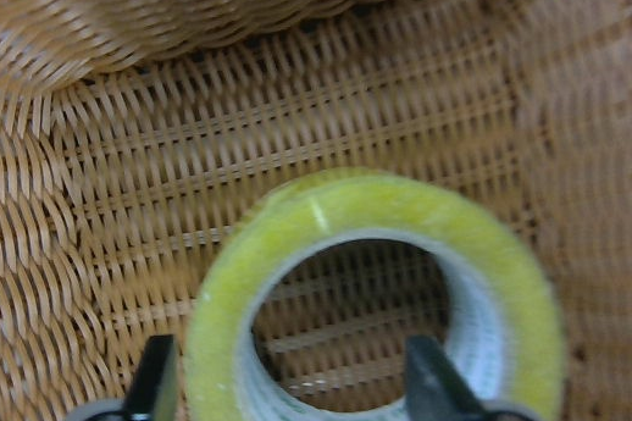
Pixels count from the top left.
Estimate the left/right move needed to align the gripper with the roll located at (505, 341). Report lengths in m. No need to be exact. right 0.07
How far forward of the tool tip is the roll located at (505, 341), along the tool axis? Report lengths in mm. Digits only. 14
